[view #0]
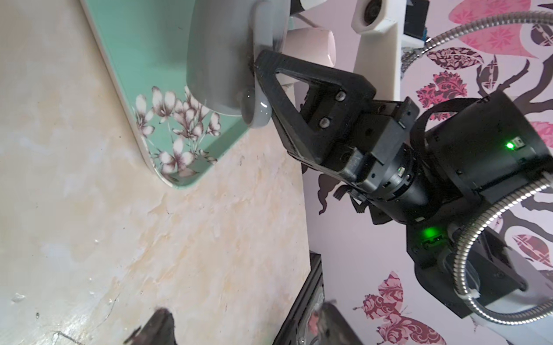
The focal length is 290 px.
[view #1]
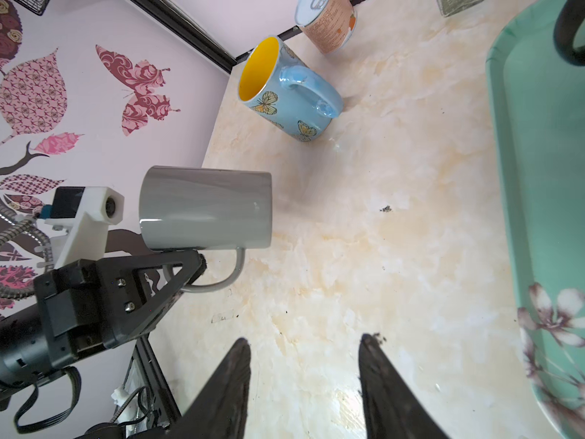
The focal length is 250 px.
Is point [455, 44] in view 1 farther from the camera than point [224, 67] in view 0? yes
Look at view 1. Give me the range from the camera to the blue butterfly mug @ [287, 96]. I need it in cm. 29.4 cm
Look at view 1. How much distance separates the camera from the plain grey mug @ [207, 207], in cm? 21.4 cm
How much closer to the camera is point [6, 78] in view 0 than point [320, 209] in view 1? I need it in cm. 17.9 cm
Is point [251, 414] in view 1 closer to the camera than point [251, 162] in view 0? yes
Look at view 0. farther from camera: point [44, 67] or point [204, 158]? point [204, 158]
